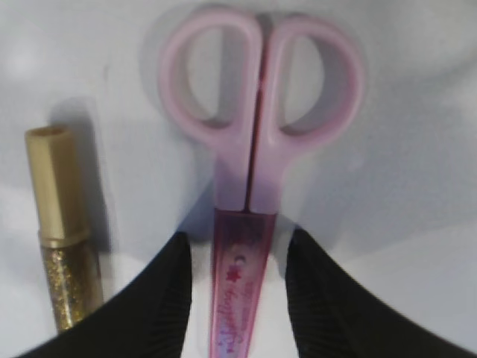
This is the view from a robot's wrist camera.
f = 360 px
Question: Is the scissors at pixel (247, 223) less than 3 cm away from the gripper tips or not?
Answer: yes

